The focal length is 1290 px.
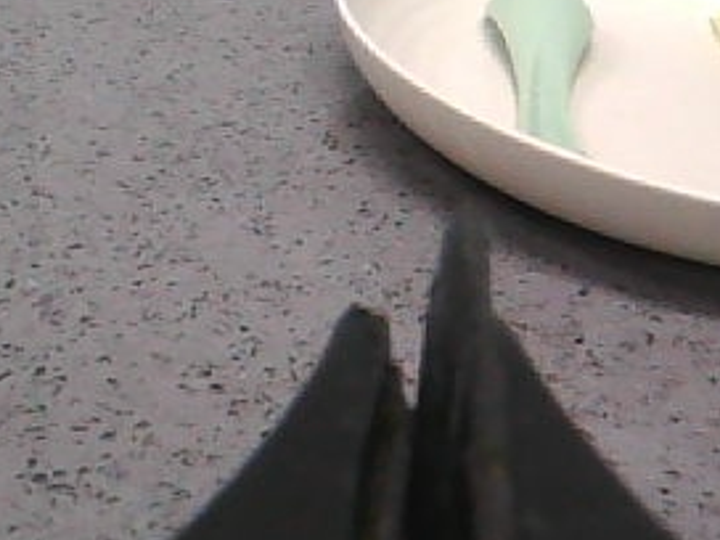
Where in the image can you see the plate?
(461, 91)

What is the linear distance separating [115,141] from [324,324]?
0.09 meters

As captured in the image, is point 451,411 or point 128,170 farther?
point 128,170

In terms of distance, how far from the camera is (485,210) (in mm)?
325

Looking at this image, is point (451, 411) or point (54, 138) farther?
point (54, 138)

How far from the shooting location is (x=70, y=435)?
0.775ft

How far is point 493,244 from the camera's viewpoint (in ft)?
1.02

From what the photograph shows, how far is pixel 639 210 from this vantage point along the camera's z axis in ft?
0.95

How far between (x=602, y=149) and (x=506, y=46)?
57 millimetres

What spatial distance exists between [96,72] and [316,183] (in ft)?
0.27

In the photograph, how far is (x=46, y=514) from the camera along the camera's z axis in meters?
0.22

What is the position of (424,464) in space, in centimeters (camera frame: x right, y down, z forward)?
(0.6, 1.7, 11.5)

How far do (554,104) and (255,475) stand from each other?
0.939ft

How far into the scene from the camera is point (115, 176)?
12.48 inches

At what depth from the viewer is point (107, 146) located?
1.077 ft

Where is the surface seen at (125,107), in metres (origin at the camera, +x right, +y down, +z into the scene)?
(-0.063, -0.044, 0.350)

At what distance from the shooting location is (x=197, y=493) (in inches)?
8.93

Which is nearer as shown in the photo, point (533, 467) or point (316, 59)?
point (533, 467)
